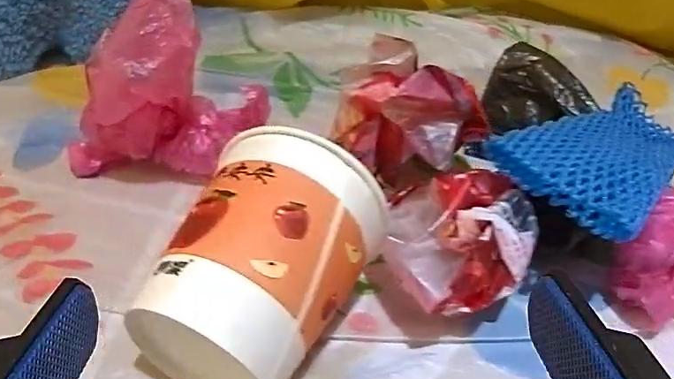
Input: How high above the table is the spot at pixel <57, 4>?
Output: Approximately 51 millimeters
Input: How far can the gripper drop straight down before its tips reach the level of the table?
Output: Approximately 71 millimeters
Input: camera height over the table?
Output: Approximately 169 millimeters
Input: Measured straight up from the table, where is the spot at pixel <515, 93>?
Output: Approximately 42 millimeters
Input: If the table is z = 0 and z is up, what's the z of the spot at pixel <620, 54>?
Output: Approximately 31 millimeters
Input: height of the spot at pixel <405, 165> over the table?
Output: Approximately 26 millimeters
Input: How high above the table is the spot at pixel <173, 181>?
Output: Approximately 0 millimeters
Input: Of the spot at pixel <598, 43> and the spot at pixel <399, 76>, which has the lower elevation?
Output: The spot at pixel <598, 43>
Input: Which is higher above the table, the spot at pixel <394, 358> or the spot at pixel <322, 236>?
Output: The spot at pixel <322, 236>
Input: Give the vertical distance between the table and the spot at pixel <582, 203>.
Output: Approximately 60 millimeters
